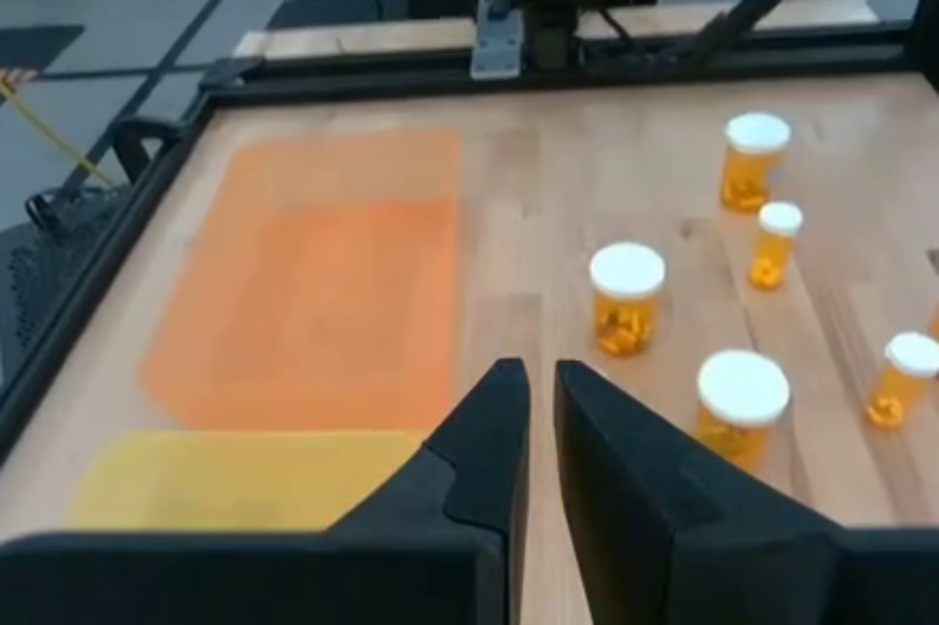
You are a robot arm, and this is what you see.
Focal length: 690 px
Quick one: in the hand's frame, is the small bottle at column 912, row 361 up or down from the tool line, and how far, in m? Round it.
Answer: down: 0.11
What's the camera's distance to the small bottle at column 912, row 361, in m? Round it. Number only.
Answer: 0.36
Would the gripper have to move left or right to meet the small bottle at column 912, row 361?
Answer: right
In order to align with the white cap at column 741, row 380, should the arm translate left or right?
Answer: right
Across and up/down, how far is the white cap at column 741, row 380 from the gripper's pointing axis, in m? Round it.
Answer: right: 0.13, then down: 0.12
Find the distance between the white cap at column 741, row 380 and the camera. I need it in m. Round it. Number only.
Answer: 0.36
